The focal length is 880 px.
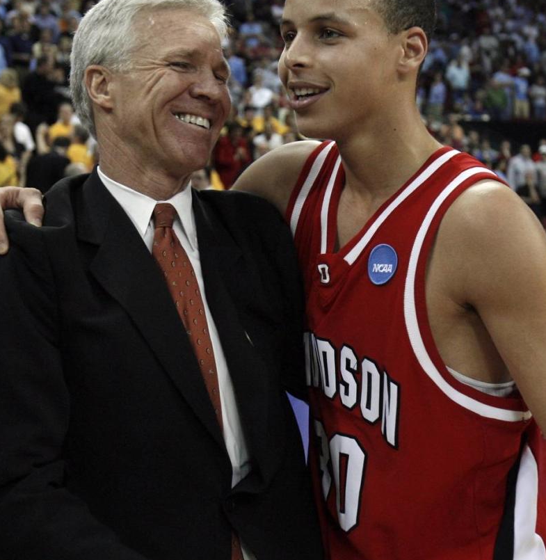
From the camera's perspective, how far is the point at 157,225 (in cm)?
158

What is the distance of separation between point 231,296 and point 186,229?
15 centimetres

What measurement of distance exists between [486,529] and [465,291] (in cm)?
45

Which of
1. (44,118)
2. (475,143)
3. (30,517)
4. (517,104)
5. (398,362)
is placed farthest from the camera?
(517,104)

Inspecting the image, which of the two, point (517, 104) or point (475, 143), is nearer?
point (475, 143)

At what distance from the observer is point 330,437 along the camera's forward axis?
171 centimetres

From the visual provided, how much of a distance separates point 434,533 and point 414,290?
0.44 meters

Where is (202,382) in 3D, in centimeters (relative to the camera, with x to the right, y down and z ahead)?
(-11, 17, 144)

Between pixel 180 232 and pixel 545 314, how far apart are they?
66 centimetres

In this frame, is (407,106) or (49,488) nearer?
(49,488)

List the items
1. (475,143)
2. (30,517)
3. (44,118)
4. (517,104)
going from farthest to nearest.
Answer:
(517,104)
(475,143)
(44,118)
(30,517)

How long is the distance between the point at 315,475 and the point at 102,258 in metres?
0.64

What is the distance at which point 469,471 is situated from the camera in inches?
62.5

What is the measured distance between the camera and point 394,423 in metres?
1.59

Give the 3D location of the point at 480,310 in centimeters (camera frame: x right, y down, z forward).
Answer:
(36, 5, 152)

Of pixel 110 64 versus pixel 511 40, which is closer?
pixel 110 64

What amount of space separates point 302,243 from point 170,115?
0.39 metres

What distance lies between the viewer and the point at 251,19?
1504 cm

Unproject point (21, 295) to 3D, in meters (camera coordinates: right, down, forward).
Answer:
(-0.39, 0.02, 1.36)

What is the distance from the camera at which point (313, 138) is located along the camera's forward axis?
5.77 ft

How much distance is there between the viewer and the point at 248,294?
1.61m

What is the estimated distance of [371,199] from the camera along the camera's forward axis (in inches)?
67.9

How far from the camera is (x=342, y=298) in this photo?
1645 millimetres
